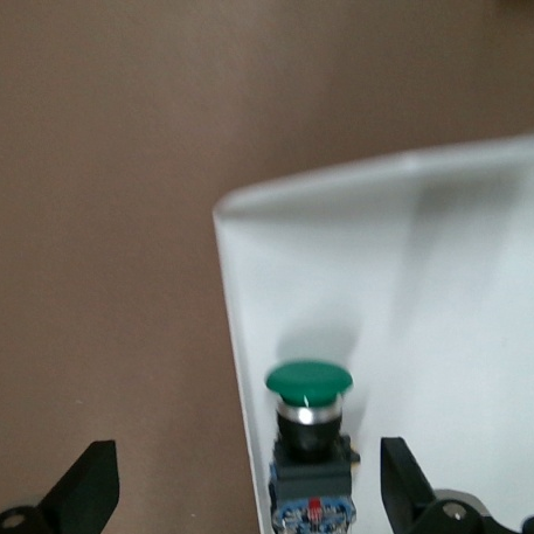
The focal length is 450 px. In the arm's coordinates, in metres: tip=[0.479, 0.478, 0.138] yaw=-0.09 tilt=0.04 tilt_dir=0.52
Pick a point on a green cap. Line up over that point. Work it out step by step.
Green cap: pixel (303, 382)
Spot straight below the gripper: (253, 355)
Error right in the image ≈ 0.028 m
Error up in the image ≈ -0.003 m
Image right, in the arm's axes = (cos(yaw), sin(yaw)) = (cos(-0.09), sin(-0.09)) = (0.996, -0.090)
Image up, in the arm's axes = (-sin(yaw), cos(yaw)) = (0.090, 0.996)
Move = error right × image right + error up × image up = 0.028 × (0.996, -0.090) + (-0.003) × (0.090, 0.996) = (0.028, -0.006) m
New position = tip + move = (0.479, 0.478) + (0.028, -0.006) = (0.507, 0.472) m
Distance to move = √(0.028² + (-0.006)²) = 0.029 m
Lined up already (within 0.02 m)? 0.029 ≥ 0.02, so no
